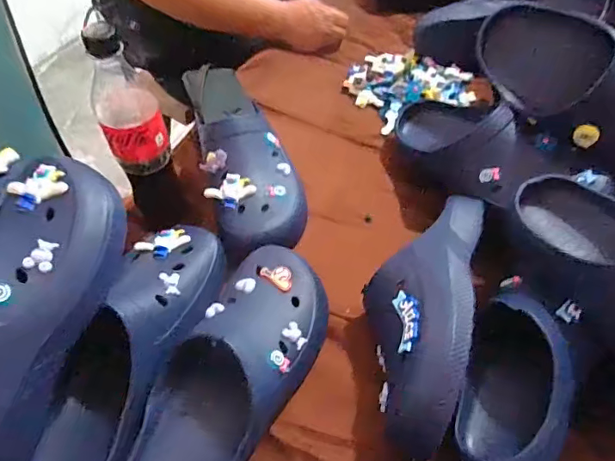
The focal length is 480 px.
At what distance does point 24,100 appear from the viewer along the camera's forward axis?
65.2 centimetres

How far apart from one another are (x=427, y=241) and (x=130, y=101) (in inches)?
13.75

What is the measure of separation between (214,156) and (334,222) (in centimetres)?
16.8

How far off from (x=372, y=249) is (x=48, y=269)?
35.5 cm

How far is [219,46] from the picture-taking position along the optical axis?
2.846 feet

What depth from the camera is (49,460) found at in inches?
16.73

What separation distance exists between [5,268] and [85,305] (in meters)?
0.06

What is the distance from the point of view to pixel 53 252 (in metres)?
0.40

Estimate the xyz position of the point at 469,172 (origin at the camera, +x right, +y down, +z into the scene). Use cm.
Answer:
(19.1, -6.6, 56.8)

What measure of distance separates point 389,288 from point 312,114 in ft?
1.34

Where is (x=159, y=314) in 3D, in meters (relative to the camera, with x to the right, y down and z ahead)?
(-0.143, 0.084, 0.475)

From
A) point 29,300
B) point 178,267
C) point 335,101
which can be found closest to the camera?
point 29,300

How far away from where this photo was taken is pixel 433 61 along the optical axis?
82.2cm

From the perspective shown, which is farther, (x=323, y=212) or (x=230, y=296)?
(x=323, y=212)

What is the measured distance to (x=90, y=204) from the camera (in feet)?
1.38

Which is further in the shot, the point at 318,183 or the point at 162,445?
the point at 318,183

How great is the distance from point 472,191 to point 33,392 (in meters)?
0.48

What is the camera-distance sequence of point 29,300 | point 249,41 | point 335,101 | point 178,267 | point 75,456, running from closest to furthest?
point 29,300
point 75,456
point 178,267
point 335,101
point 249,41

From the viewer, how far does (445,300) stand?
0.42 m

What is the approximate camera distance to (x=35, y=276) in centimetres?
38.4

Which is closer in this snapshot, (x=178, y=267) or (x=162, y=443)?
(x=162, y=443)

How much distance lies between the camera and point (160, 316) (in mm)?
475

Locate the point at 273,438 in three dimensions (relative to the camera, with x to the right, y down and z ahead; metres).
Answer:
(-0.032, 0.199, 0.447)
